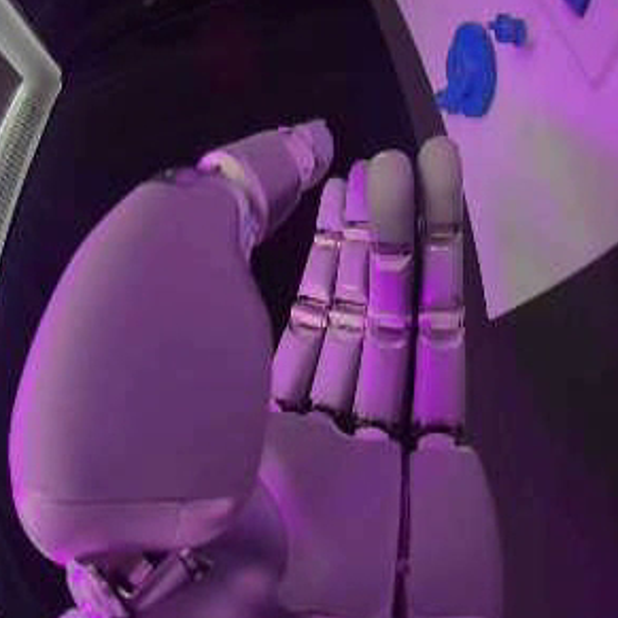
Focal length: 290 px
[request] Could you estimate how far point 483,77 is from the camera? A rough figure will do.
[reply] 168 mm from the camera.
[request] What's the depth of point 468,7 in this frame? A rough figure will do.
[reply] About 163 mm from the camera.
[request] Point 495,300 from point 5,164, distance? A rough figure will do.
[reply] Straight line: 1836 mm.
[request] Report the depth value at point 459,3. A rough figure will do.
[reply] About 171 mm from the camera.
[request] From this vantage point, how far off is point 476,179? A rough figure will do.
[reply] It's 227 mm away.
